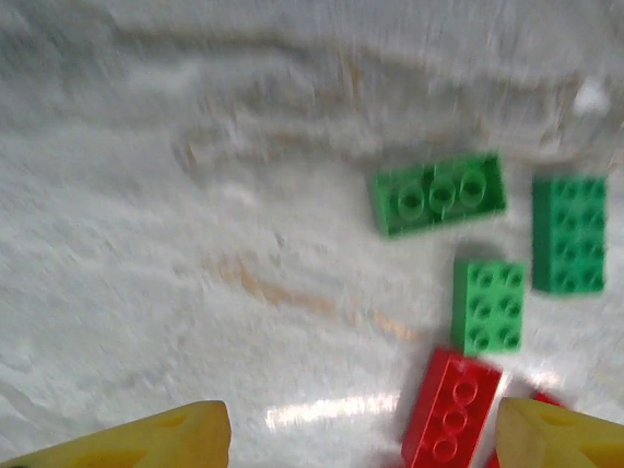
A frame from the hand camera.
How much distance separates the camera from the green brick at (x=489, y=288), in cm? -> 22.0 cm.
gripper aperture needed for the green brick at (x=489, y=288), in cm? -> 3.5 cm.
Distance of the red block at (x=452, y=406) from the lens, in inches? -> 8.7 in.
